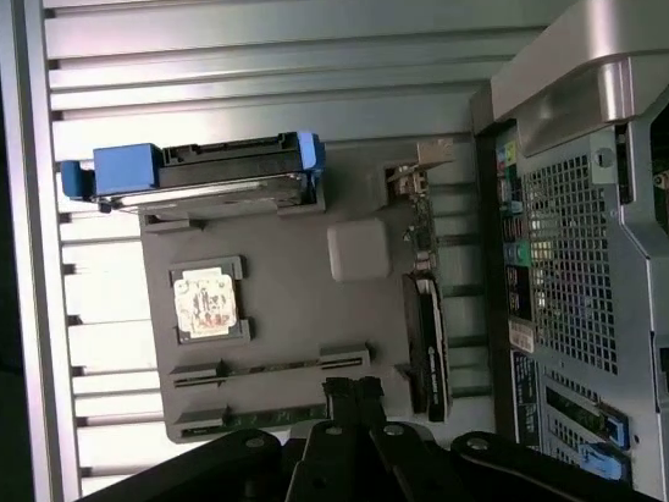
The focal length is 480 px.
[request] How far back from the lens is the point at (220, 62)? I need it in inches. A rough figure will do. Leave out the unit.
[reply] 14
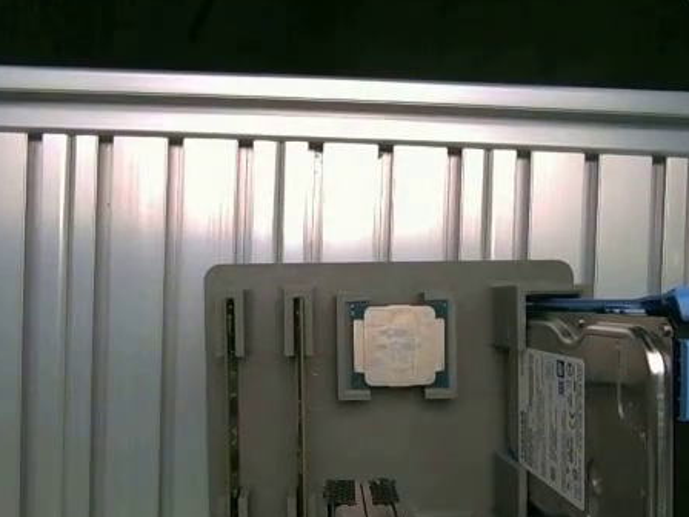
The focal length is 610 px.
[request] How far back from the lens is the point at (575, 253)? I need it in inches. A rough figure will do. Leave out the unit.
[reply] 14
